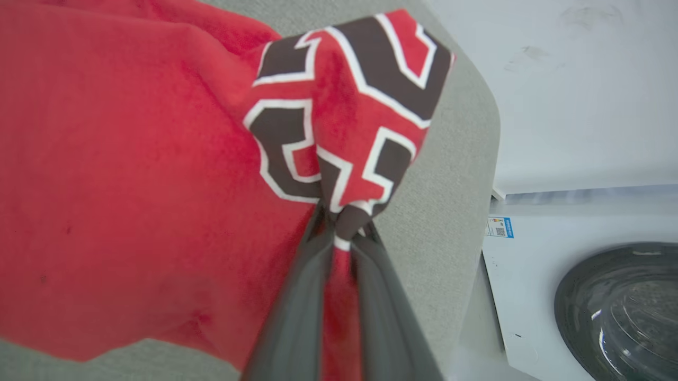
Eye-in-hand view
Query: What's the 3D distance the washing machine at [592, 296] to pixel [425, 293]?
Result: Just about 27.1 inches.
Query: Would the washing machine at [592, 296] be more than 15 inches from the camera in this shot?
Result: yes
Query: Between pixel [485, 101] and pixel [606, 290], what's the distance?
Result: About 24.2 inches apart.
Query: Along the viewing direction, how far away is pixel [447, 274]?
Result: Maybe 11.1 inches.
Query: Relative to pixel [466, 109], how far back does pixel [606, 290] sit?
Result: Around 10.3 inches deeper.
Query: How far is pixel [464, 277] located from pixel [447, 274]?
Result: Somewhere around 1.3 inches.
